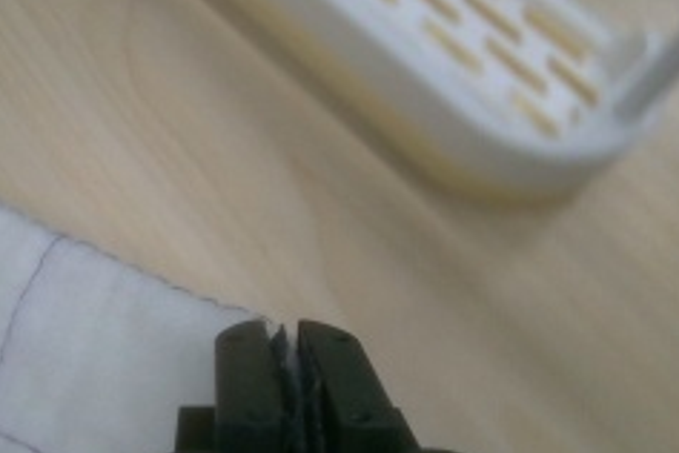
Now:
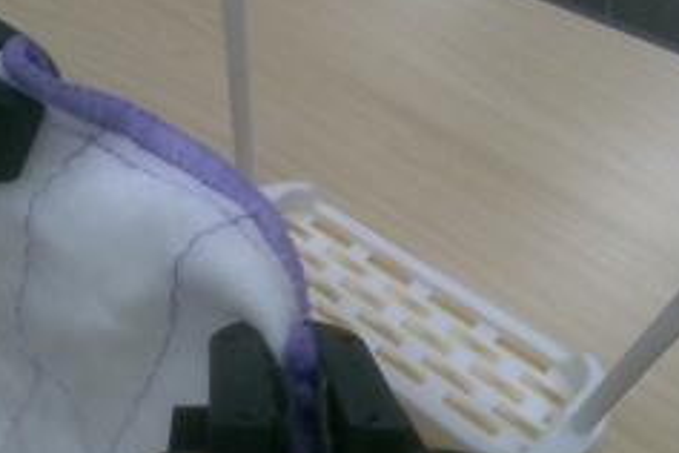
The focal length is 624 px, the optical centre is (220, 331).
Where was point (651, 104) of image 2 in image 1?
out of view
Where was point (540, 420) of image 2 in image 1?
[563, 116]
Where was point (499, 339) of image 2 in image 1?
[526, 12]
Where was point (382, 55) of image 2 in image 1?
out of view
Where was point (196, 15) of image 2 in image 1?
out of view
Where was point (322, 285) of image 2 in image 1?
out of view
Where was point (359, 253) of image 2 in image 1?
out of view
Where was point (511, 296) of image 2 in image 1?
out of view
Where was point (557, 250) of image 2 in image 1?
out of view
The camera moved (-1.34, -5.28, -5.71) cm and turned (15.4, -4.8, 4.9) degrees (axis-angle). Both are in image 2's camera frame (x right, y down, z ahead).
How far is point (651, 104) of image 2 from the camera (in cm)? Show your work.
Same point in image 1: out of view, so can't triangulate
Depth ≈ 33.9 cm
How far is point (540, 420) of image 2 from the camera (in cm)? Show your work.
Same point in image 1: (563, 116)
Lens distortion: small
With the camera's turn undone = (563, 116) rotated by (-15.4, 4.8, -4.9) degrees = (598, 256)
Parallax in y = 256 - 420 = -164 px
Pixels from centre = 256 - 331 = -75 px
Depth = (focal length * move down - pixels from centre * move ahead) / parallax = (624 * (-5.28) - (-75) * (-5.71)) / (-164) = (-3294.72 - 428.25) / (-164) = -3722.97 / (-164) = 22.7 cm
